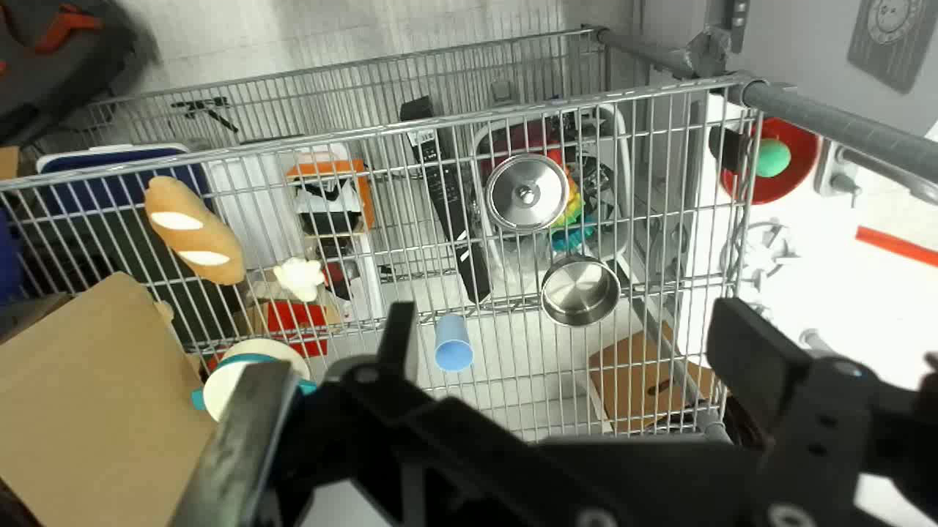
Working leftmost-first in the camera view, which should be grasped before the other, the bread loaf @ (x=193, y=231) or the blue cup @ (x=453, y=342)?
the bread loaf

Between the bread loaf @ (x=193, y=231) and the silver lid @ (x=526, y=191), which would max() with key set to pixel x return, the silver lid @ (x=526, y=191) or the bread loaf @ (x=193, y=231)?
the silver lid

Suppose the white doll @ (x=300, y=279) stays put and the blue cup @ (x=453, y=342) gets nudged toward it. Seen from the camera, does the blue cup @ (x=453, y=342) slide right or left?
left

